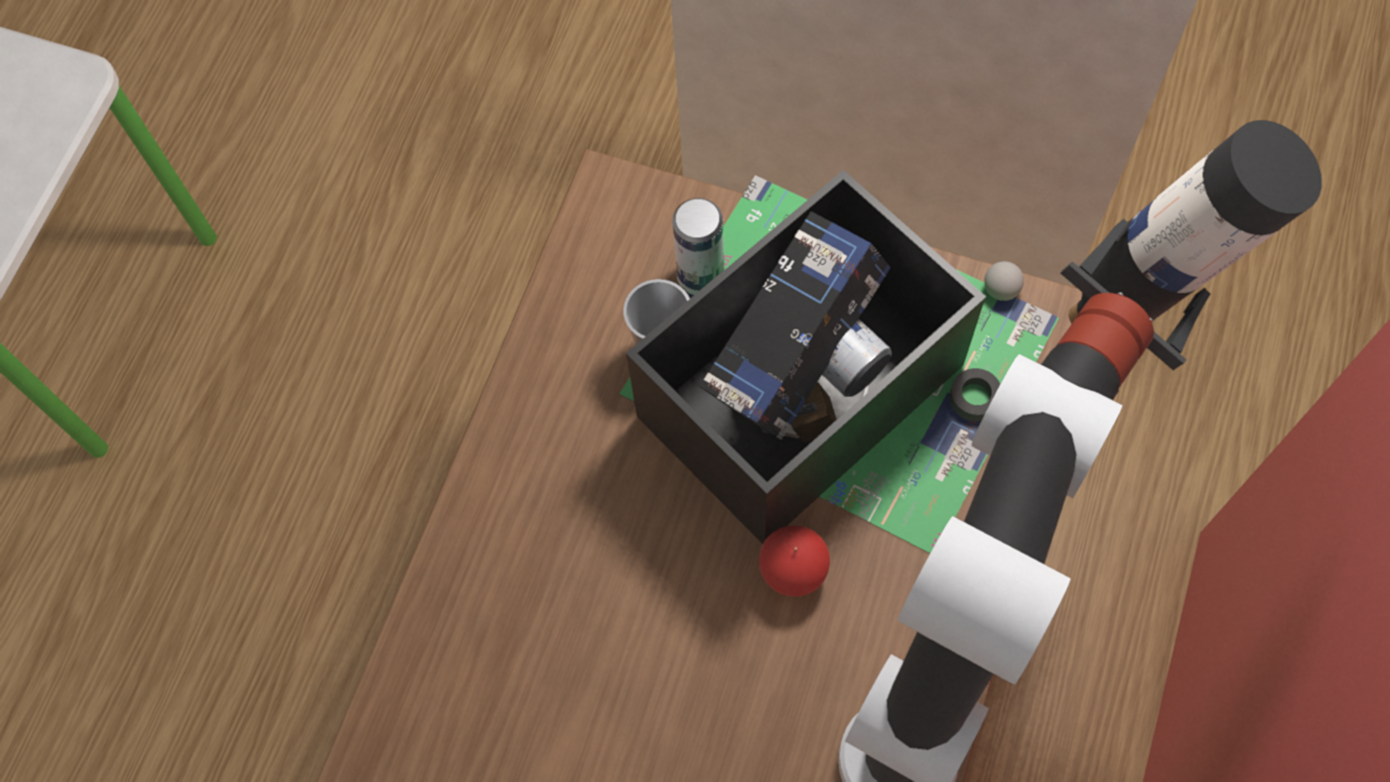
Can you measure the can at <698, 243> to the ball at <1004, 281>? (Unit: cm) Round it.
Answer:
34
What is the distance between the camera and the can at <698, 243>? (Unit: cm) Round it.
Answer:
164
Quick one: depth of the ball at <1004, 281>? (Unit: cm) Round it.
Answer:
171
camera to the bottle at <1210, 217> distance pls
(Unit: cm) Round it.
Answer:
133
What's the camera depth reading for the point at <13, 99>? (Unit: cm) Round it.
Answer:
209
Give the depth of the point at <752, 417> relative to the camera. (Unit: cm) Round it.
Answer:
150
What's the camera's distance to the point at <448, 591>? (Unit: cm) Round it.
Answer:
163
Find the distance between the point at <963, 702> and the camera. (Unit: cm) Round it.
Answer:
124
